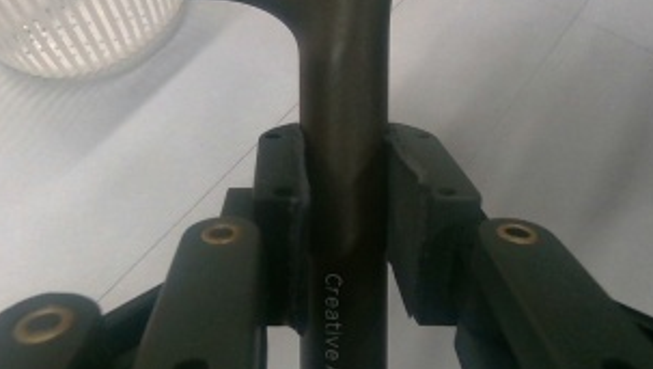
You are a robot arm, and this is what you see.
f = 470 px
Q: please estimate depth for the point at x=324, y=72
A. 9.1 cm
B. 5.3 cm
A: A.
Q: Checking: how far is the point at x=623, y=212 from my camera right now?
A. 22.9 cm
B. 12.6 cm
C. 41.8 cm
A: A.
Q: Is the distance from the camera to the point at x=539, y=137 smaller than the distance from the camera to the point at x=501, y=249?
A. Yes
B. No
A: B.
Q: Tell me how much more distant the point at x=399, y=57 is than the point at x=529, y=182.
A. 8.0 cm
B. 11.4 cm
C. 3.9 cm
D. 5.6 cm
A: C.
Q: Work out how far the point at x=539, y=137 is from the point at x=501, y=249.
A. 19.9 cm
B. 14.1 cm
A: A.
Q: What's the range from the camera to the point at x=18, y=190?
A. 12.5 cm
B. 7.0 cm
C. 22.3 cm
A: C.
